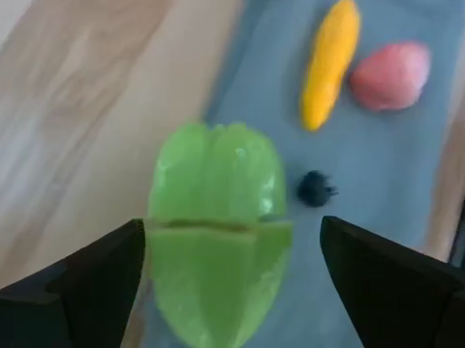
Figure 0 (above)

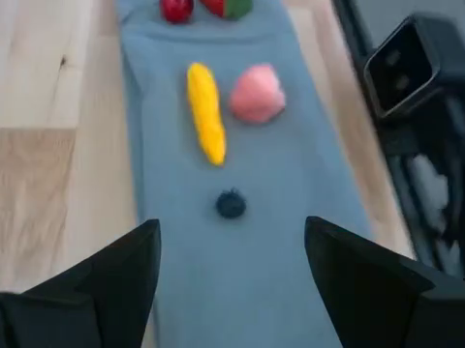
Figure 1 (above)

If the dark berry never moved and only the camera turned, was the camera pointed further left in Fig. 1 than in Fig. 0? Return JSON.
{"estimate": "no"}

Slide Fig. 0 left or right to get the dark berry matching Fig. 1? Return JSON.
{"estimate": "left"}

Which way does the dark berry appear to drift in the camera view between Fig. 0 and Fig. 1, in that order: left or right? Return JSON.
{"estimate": "left"}

